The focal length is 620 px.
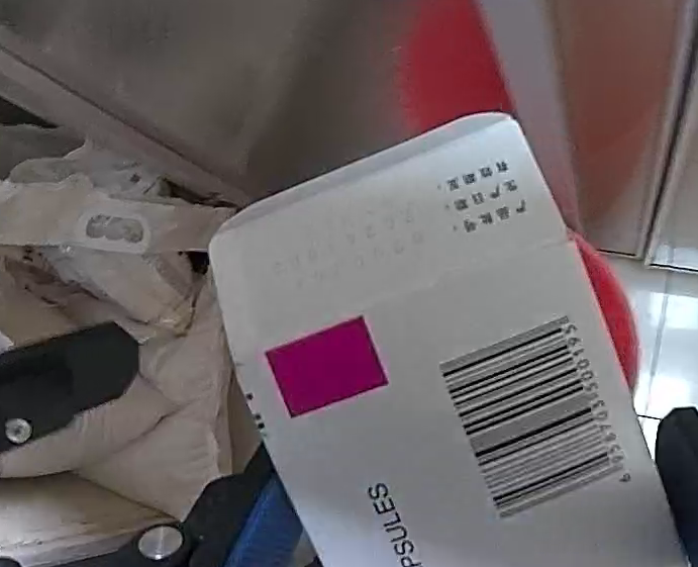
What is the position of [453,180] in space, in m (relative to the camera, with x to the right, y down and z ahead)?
(0.015, -0.015, 0.090)

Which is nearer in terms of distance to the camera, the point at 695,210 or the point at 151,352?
the point at 695,210

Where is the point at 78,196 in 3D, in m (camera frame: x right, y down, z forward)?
(-0.237, -0.070, 0.495)

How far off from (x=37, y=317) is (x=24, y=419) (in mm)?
462

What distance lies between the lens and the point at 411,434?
87mm

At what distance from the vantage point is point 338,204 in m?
0.094

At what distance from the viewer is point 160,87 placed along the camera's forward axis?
33.5cm

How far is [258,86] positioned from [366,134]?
7.2 centimetres

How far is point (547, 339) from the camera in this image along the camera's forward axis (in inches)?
3.30

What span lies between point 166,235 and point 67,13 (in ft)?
1.048

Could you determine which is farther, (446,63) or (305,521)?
(446,63)

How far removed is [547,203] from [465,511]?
4.7 cm

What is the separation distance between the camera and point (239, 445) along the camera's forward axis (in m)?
0.693

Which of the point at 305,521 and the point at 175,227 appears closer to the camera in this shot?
the point at 305,521

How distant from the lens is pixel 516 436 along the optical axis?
84 millimetres

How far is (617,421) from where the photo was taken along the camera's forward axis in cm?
8.1

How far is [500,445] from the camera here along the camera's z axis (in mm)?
84

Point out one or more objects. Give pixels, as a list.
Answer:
- red bin (613, 313)
